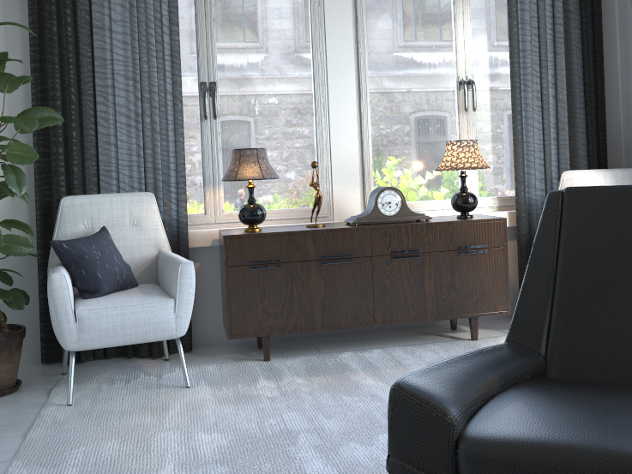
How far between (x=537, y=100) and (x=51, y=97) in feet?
8.35

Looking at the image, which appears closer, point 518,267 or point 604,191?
point 604,191

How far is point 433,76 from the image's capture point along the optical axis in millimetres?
4161

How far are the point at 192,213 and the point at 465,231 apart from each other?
4.61 ft

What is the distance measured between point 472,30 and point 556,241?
246 cm

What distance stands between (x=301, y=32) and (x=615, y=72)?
6.10 ft

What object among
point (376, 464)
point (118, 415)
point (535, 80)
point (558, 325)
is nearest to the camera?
point (558, 325)

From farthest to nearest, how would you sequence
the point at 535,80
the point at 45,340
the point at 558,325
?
the point at 535,80 → the point at 45,340 → the point at 558,325

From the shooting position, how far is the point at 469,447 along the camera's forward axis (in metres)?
1.52

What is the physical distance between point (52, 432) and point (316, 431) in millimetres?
948

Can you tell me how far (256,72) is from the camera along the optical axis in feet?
13.1

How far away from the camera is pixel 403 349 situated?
372 centimetres

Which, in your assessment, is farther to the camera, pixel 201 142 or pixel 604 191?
pixel 201 142

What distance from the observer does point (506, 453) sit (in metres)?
1.49

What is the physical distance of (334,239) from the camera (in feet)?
11.8

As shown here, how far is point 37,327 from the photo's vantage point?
12.7 ft

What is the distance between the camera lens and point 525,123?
4.13 m

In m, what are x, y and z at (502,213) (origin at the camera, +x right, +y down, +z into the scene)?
(1.03, -0.13, 4.20)

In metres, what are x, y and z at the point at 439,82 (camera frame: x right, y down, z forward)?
(0.69, -0.86, 4.17)

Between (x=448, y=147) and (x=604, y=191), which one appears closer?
(x=604, y=191)

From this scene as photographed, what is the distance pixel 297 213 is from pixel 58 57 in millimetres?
1423

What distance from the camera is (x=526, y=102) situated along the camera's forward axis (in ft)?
13.5

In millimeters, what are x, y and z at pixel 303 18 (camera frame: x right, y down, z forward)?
(-70, -1172, 4003)
